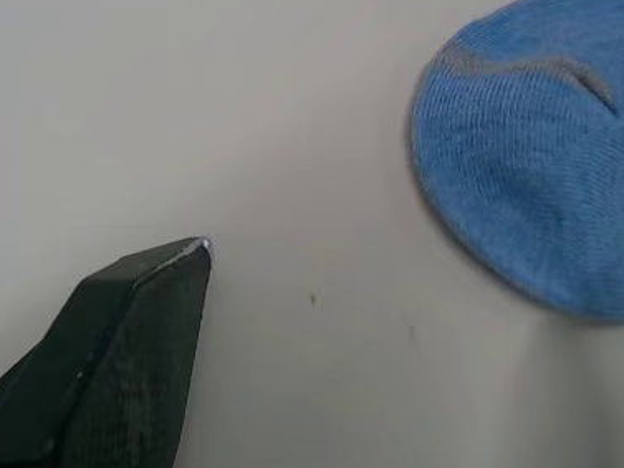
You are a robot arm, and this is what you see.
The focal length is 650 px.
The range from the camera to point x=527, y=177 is 11.2 centimeters.
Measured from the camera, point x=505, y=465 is 9.8 centimeters away.
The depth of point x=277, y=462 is 9.4 centimeters.
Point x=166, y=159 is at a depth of 11.5 centimeters.
